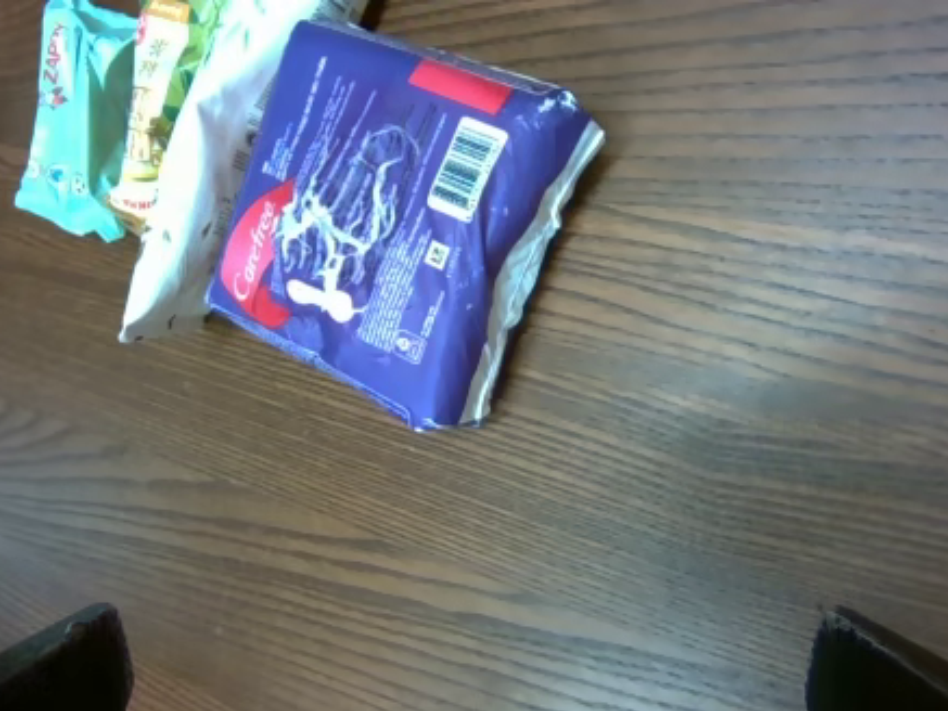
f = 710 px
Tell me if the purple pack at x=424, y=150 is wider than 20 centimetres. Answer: nope
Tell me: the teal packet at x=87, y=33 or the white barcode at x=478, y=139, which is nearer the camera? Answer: Going with the white barcode.
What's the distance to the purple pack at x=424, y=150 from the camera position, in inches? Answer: Its depth is about 9.7 inches.
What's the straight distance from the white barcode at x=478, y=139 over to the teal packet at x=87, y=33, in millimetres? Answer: ~245 millimetres
